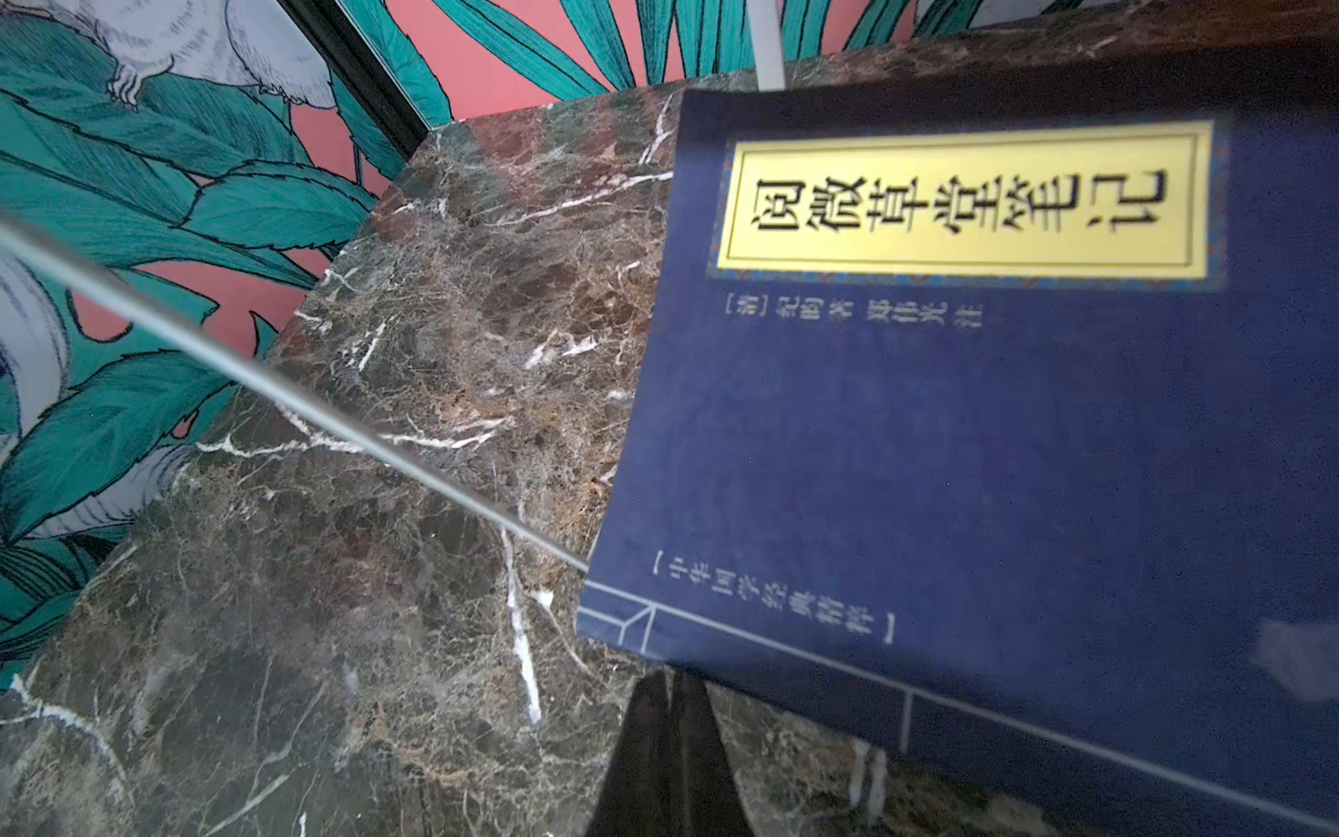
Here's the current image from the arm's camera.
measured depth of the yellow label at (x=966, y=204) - 10.1 centimetres
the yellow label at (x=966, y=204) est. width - 3.1 centimetres
